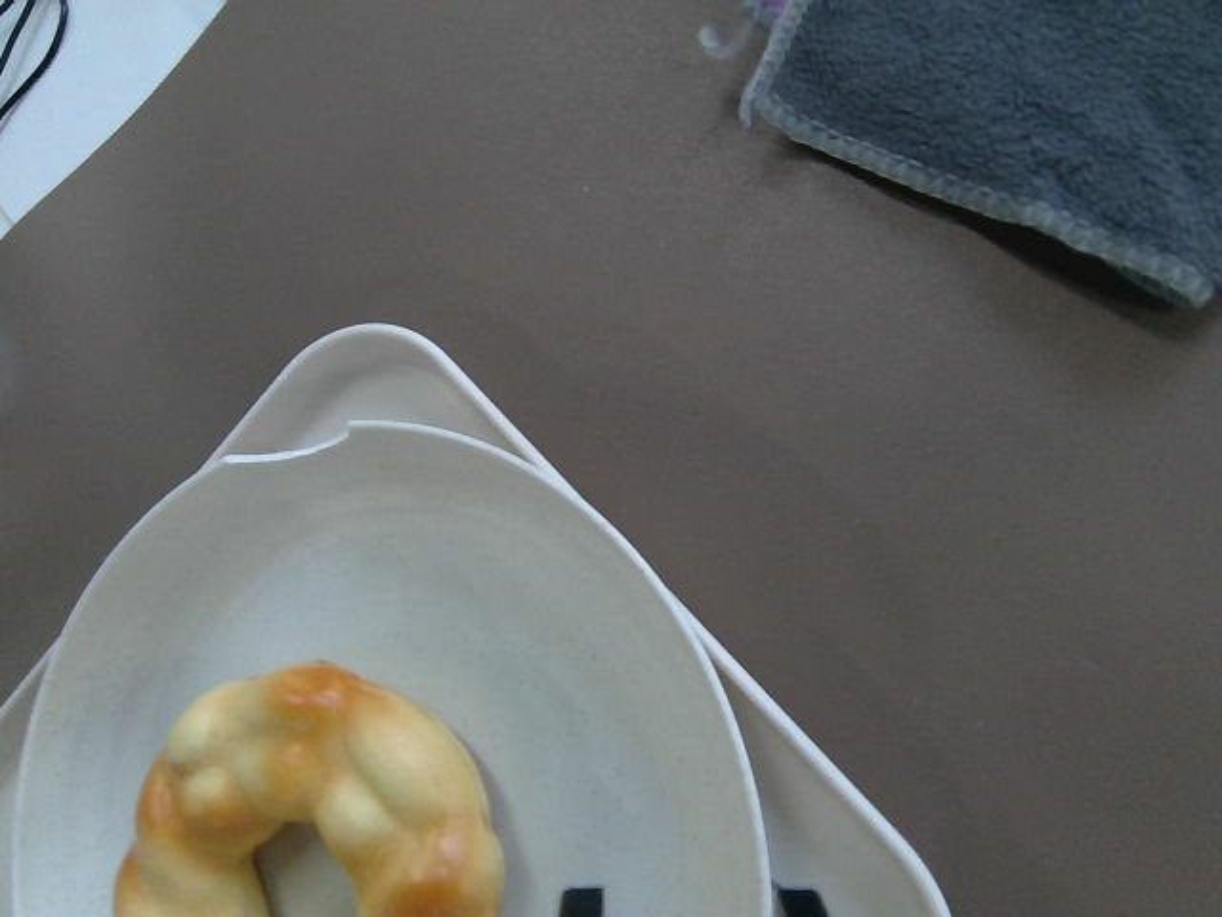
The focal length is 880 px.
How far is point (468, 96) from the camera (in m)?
0.25
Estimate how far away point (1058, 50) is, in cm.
19.4
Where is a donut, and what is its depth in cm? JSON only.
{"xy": [316, 803], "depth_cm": 18.9}
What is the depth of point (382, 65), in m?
0.26
